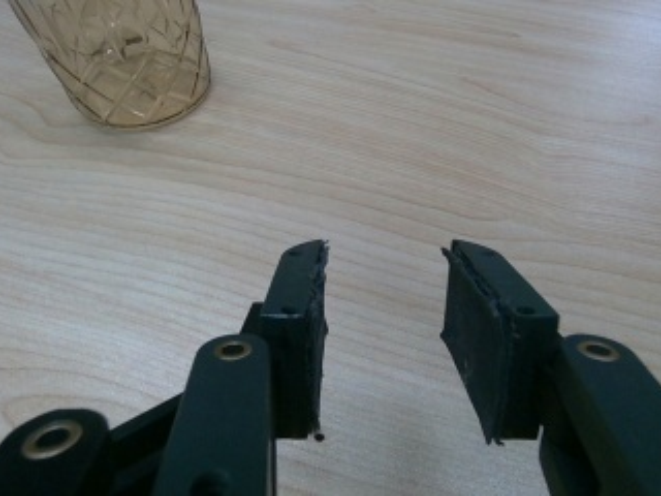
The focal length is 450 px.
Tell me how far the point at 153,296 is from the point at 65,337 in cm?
3.2

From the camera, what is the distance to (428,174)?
0.203 metres

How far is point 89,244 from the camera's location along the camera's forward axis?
0.184 m

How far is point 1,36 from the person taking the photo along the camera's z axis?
28.0cm

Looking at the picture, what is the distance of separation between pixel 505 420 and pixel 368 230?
0.116m

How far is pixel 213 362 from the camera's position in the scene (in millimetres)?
67

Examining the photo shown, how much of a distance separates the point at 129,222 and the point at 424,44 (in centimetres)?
19.4

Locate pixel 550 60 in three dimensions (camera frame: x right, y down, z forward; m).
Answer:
(0.128, -0.108, 0.254)

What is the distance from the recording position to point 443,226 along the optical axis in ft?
0.607

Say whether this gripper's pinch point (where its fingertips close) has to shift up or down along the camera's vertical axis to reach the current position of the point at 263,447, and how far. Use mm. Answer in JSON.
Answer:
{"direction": "down", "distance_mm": 17}

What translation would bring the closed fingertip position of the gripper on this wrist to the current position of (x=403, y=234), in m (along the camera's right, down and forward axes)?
(0.017, -0.012, 0.071)

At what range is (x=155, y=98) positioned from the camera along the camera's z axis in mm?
216

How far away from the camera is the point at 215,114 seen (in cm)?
23.1

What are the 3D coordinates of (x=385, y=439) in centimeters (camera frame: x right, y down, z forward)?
(1.7, 5.9, 13.7)

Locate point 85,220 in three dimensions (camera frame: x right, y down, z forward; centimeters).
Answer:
(-10.3, -1.2, 19.2)

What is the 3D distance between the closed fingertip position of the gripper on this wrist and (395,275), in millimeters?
61

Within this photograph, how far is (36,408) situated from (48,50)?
15.0 cm

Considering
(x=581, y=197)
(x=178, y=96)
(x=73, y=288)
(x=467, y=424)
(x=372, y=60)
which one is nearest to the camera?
(x=467, y=424)

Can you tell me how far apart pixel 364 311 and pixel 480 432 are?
2.17 inches

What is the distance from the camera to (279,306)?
77 millimetres

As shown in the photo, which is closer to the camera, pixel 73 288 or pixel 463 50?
pixel 73 288

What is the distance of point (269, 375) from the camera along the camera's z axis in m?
0.065

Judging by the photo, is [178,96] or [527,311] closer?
[527,311]

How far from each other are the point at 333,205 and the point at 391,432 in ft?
0.312

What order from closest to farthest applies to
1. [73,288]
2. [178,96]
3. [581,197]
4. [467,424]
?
[467,424]
[73,288]
[581,197]
[178,96]

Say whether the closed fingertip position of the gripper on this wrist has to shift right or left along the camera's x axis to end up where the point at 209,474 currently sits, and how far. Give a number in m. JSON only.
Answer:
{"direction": "left", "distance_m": 0.026}

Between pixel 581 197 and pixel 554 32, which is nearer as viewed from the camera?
pixel 581 197
